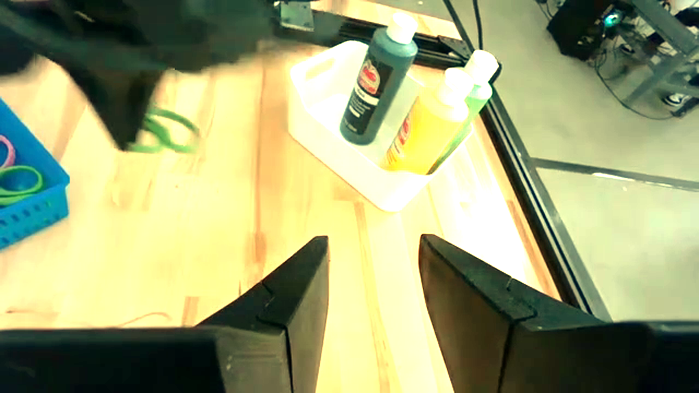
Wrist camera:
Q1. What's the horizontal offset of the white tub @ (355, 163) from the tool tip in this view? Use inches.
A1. left 0.1

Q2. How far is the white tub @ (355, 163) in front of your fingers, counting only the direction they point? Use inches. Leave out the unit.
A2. 11.1

